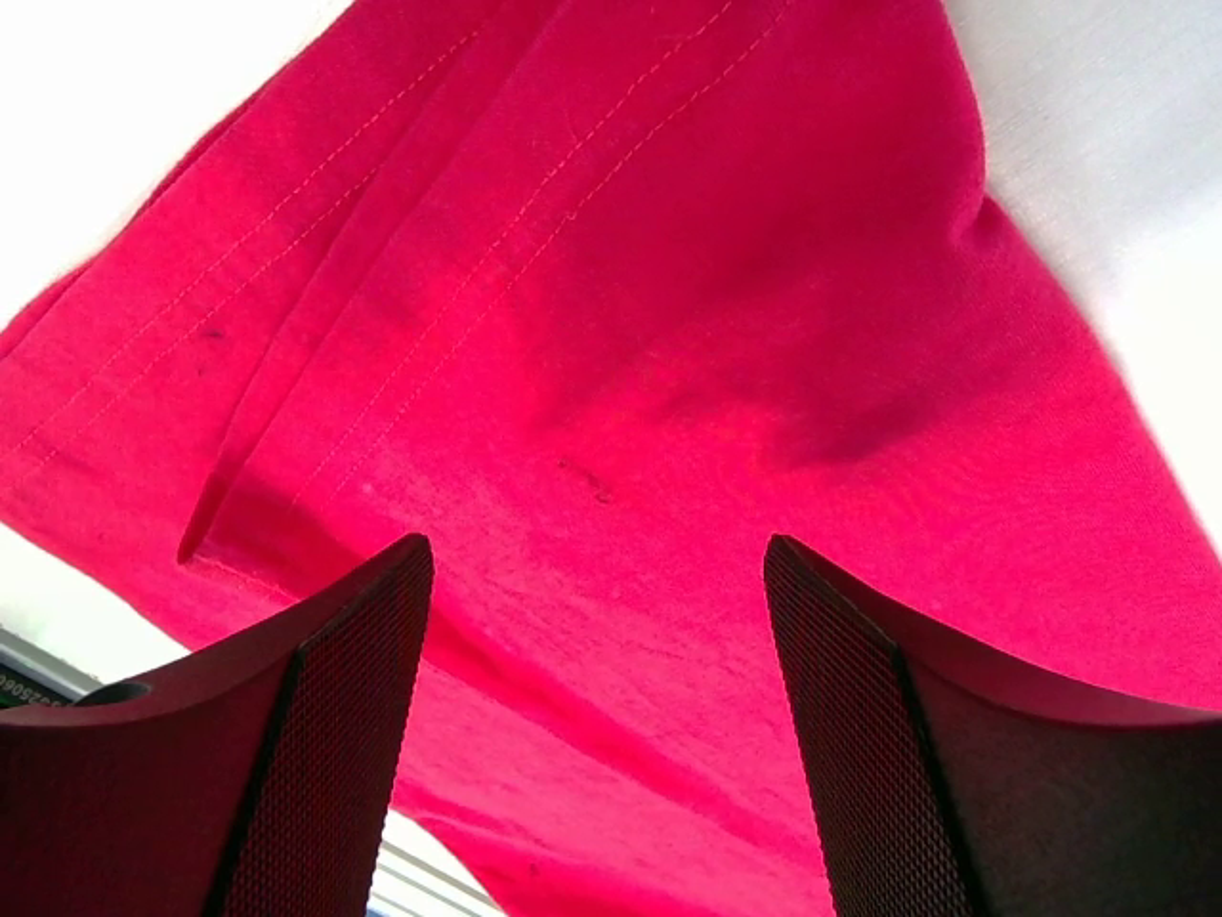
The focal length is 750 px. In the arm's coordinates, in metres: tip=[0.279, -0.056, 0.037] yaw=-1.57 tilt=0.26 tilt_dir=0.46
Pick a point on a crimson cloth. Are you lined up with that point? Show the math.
Crimson cloth: at (592, 295)
Where the gripper would land: (608, 482)
Error right in the image ≈ -0.003 m
Error up in the image ≈ 0.045 m
Image right, in the arm's axes = (cos(yaw), sin(yaw)) = (cos(-1.57), sin(-1.57)) = (0.001, -1.000)
Image up, in the arm's axes = (-sin(yaw), cos(yaw)) = (1.000, 0.001)
Move = error right × image right + error up × image up = -0.003 × (0.001, -1.000) + 0.045 × (1.000, 0.001) = (0.045, 0.003) m
Goal = tip + move = (0.279, -0.056) + (0.045, 0.003) = (0.324, -0.053) m
Distance to move = √(0.045² + 0.003²) = 0.045 m
Lined up (within 0.02 m)? 0.045 ≥ 0.02, so no
